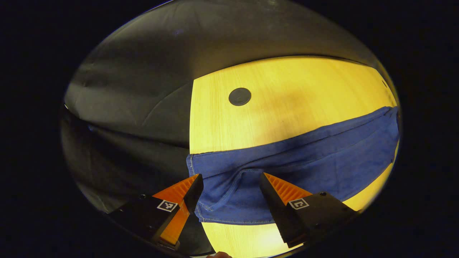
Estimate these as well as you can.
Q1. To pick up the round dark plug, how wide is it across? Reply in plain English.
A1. A gripper closing on the round dark plug needs an opening of about 2.3 in.

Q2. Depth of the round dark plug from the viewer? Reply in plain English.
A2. The distance from the camera to the round dark plug is 10.9 in.

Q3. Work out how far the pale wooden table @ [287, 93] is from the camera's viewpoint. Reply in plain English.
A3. The camera is separated from the pale wooden table by 9.3 in.

